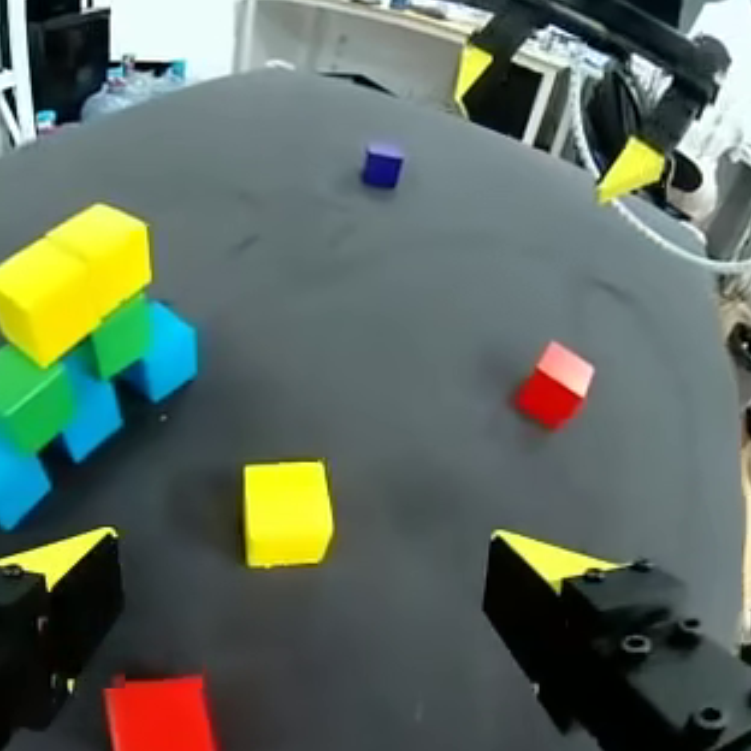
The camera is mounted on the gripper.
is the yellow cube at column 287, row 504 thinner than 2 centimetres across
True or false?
false
